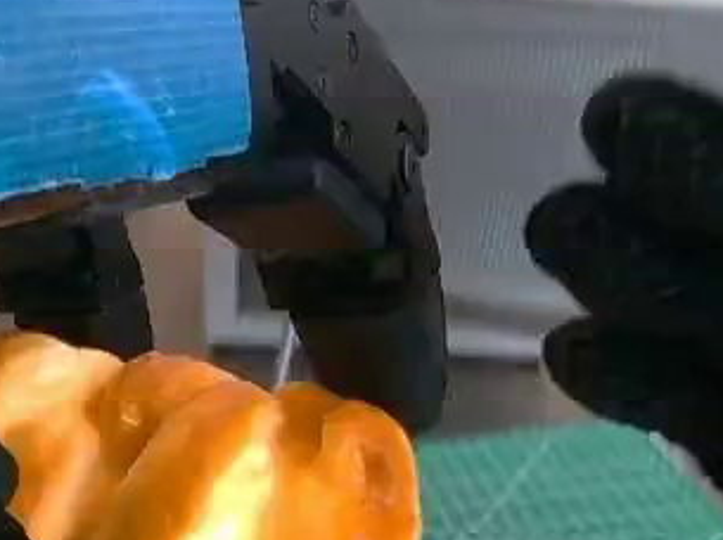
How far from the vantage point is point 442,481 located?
17.72 inches

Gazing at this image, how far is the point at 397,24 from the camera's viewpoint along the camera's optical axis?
3.000ft

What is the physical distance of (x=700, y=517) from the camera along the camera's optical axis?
17.47 inches

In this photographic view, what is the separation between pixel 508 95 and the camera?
0.945 m

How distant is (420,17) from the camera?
2.981 feet

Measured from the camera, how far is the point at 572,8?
0.894 m

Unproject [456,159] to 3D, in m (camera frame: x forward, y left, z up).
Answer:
(0.987, -0.095, 0.112)

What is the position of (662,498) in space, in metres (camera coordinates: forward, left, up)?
(0.453, -0.142, -0.109)

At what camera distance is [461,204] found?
40.11 inches

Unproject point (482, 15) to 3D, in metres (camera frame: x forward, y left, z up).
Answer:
(0.904, -0.110, 0.237)

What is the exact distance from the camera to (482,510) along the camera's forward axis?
1.429 feet

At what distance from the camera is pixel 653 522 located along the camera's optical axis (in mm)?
438
